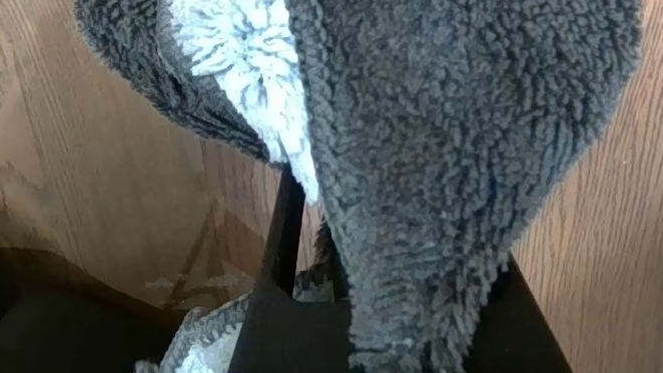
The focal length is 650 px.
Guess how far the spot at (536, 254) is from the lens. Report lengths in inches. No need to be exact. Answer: 21
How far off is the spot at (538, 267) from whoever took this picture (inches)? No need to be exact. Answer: 22
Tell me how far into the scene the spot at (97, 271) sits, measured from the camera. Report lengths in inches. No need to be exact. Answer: 22
